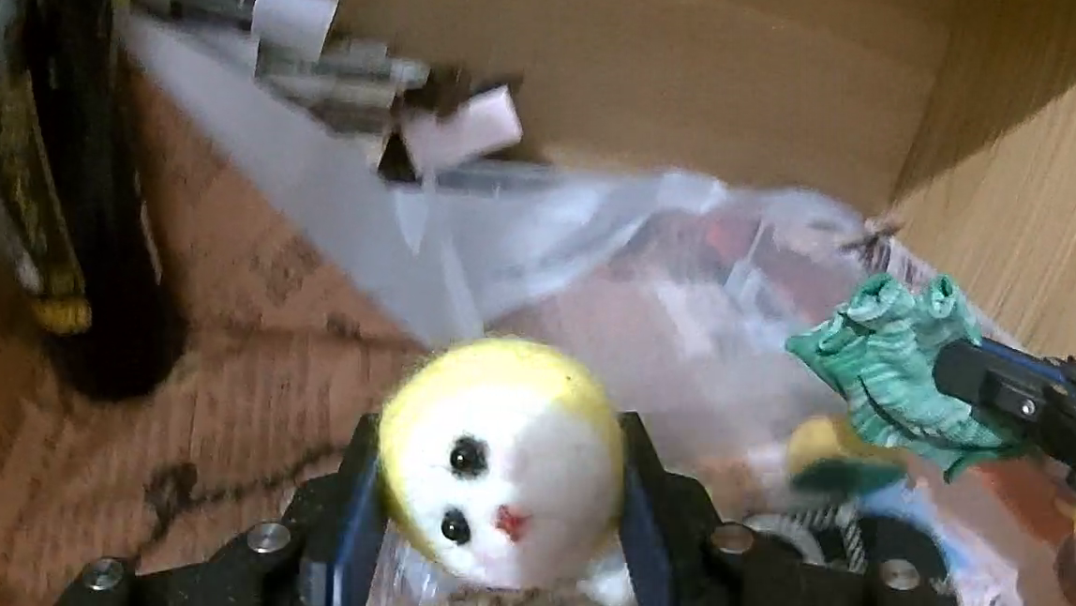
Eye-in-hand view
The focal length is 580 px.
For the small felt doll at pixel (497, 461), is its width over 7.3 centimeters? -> No.
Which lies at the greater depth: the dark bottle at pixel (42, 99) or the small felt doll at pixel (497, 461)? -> That's the dark bottle.
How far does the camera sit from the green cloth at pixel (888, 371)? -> The camera is 16.6 centimeters from the green cloth at pixel (888, 371).
